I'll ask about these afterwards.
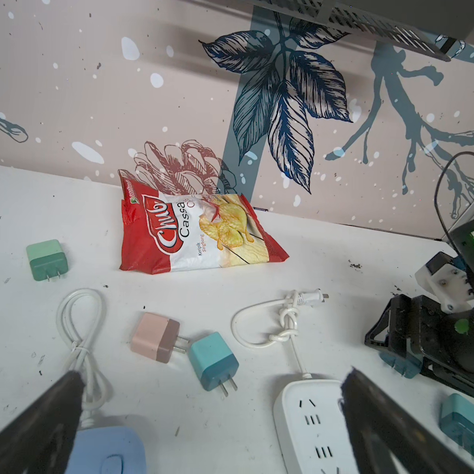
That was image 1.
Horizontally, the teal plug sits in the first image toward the left.
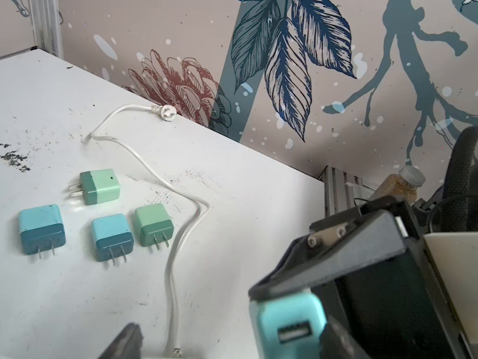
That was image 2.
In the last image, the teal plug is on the left.
